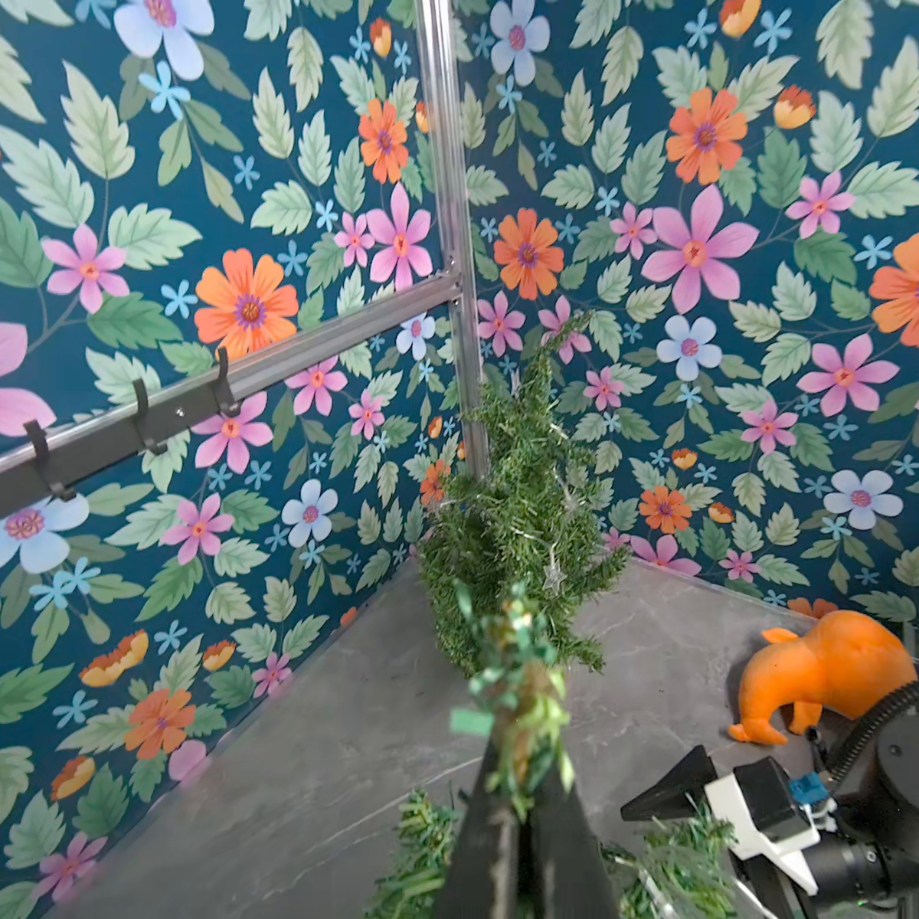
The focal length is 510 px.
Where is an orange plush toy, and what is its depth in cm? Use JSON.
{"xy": [846, 665], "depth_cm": 60.7}
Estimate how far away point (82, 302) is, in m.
0.43
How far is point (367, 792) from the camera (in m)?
0.59
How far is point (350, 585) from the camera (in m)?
0.81
